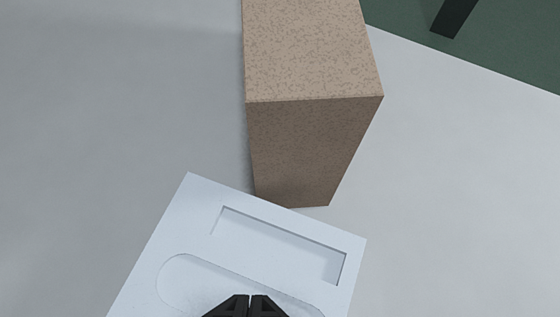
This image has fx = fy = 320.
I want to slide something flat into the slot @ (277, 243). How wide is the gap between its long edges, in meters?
0.021
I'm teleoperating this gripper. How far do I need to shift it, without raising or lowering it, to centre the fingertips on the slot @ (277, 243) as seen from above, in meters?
0.042
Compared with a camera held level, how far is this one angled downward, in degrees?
64
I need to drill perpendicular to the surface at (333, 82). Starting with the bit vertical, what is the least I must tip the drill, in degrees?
0
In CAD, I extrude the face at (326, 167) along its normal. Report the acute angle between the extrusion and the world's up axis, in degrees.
90
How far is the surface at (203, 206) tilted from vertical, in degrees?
90
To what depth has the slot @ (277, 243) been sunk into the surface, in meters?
0.007
